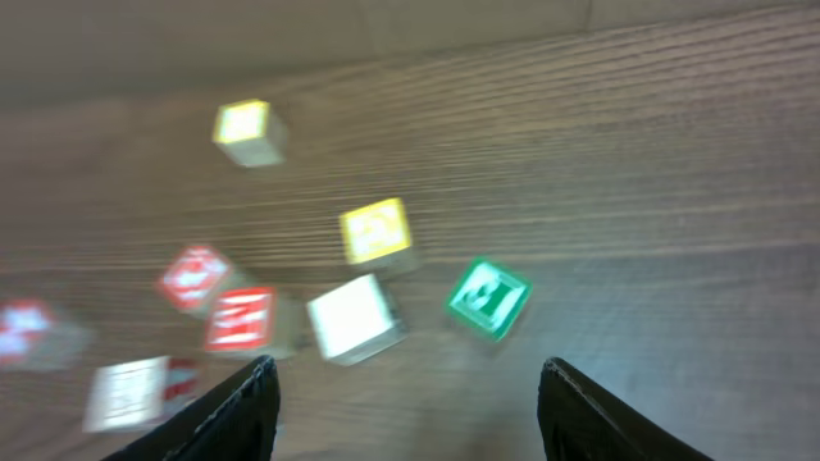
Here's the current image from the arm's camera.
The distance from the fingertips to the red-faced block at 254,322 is 5.3 in.
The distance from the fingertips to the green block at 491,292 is 3.9 in.
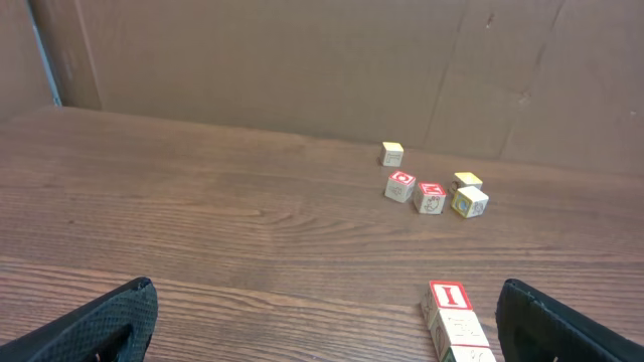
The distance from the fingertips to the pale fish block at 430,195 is 13.9 in.
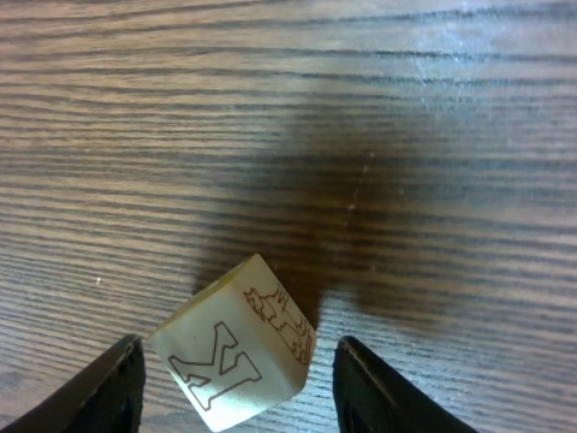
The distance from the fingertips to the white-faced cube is 0.2 in.
